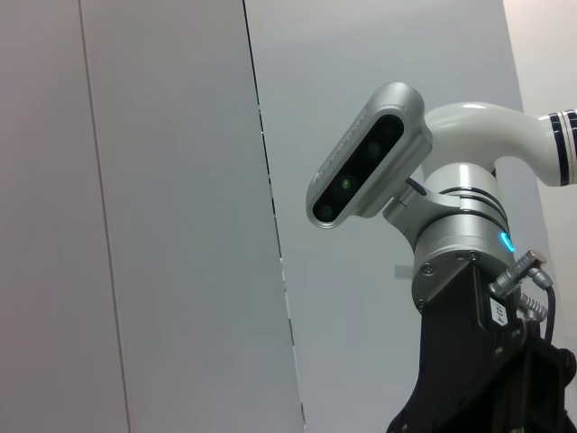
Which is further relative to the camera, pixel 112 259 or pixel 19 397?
pixel 112 259

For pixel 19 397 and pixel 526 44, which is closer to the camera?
pixel 19 397

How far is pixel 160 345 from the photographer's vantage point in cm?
68.8

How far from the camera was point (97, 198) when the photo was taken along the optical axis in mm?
625

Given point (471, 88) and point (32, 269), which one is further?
point (471, 88)

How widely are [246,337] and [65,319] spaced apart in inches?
14.02

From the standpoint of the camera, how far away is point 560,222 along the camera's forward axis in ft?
3.941

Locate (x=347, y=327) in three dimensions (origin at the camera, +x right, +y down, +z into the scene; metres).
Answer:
(0.112, 0.189, 0.953)

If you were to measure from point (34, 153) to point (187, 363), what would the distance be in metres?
0.333

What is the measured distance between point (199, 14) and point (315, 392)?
2.189 ft

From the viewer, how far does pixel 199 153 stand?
819mm

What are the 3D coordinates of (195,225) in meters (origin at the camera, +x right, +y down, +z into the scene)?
(-0.125, 0.010, 0.784)

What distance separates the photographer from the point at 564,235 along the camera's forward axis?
120.2 centimetres

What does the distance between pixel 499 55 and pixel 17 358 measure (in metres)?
0.764

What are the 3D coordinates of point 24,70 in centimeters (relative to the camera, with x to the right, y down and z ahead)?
(-25.9, -14.9, 55.8)

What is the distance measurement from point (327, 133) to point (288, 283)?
0.279 metres

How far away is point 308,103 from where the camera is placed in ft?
3.208

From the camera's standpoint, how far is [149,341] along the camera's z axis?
67.0 cm

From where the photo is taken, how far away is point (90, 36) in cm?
64.8

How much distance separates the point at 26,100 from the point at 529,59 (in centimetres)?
98.9

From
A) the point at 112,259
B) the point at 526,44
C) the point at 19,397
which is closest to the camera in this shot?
the point at 19,397

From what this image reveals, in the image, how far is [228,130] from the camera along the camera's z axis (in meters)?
0.901

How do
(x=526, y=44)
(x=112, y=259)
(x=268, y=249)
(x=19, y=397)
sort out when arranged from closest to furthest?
(x=19, y=397) → (x=112, y=259) → (x=268, y=249) → (x=526, y=44)
